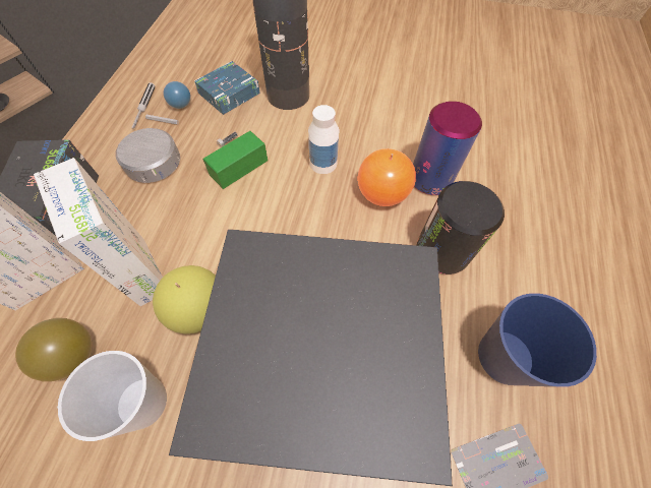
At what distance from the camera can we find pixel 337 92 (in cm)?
65.4

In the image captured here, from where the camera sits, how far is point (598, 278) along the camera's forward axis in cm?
48.3

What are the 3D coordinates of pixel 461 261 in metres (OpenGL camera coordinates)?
(0.167, -0.022, -0.445)

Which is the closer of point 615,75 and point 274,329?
point 274,329

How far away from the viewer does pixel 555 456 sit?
382 mm

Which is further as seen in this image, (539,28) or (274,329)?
(539,28)

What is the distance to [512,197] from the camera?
54.5 centimetres

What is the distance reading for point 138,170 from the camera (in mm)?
520

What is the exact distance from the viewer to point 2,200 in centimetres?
36.9

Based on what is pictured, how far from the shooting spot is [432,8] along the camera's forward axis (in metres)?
0.79

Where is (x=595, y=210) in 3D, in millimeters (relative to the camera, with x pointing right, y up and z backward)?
(398, 49, -535)

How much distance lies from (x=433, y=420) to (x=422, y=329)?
0.255ft

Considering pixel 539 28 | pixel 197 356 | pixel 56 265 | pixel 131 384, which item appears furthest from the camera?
pixel 539 28

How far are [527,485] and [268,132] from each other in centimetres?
57.5

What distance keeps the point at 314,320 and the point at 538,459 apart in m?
0.28

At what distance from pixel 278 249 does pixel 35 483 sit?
1.106 feet

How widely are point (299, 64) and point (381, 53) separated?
0.755ft

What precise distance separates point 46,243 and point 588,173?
29.77 inches

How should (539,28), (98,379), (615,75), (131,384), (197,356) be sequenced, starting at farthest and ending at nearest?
(539,28)
(615,75)
(131,384)
(98,379)
(197,356)

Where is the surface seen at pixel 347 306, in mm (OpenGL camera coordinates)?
(21, -61, -356)

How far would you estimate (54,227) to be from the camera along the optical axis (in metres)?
0.32

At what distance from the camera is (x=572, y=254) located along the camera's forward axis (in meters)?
0.50
